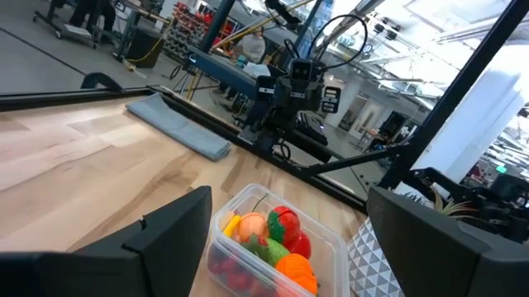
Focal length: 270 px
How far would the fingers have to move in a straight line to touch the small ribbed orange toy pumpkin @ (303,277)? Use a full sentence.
The straight-line distance between the gripper tips and the small ribbed orange toy pumpkin @ (303,277) is 212 mm.

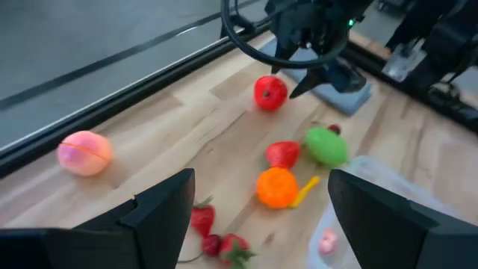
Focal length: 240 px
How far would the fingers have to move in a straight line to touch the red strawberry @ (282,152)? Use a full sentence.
The straight-line distance between the gripper tips and the red strawberry @ (282,152) is 224 mm.

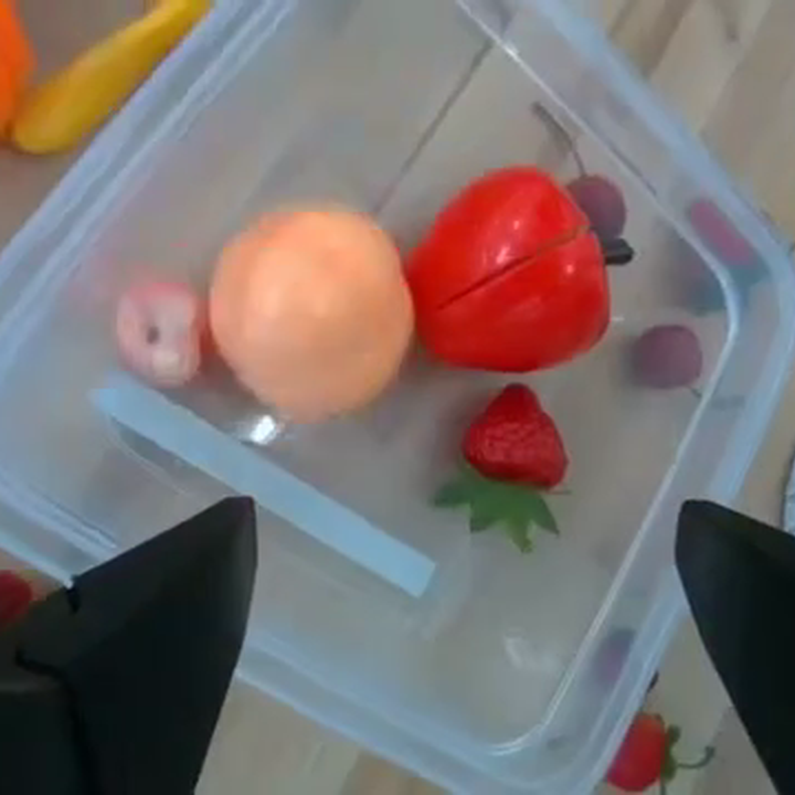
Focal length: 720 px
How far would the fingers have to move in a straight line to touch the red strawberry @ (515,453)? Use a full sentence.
The straight-line distance between the gripper tips and the red strawberry @ (515,453) is 105 mm.

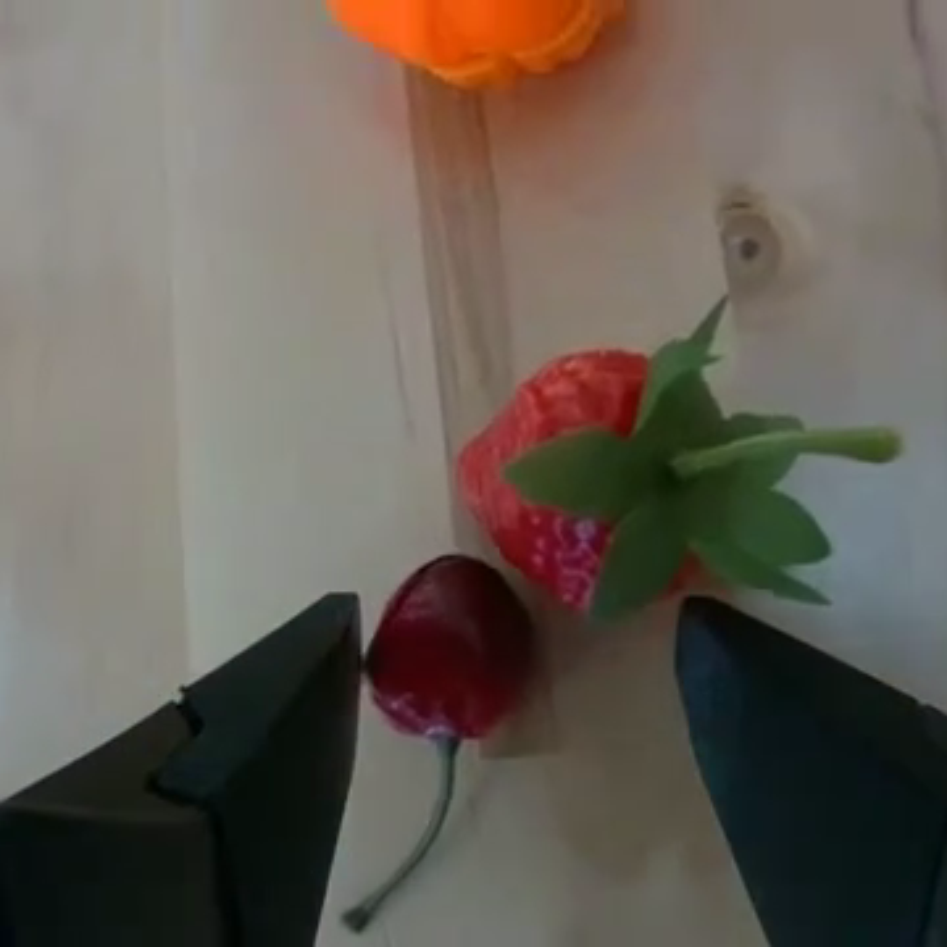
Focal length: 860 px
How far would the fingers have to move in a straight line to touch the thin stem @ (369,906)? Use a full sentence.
The straight-line distance between the gripper tips and the thin stem @ (369,906) is 47 mm.

